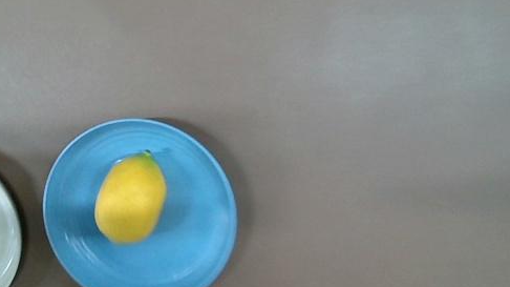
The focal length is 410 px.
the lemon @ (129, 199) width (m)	0.059
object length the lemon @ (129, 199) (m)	0.084
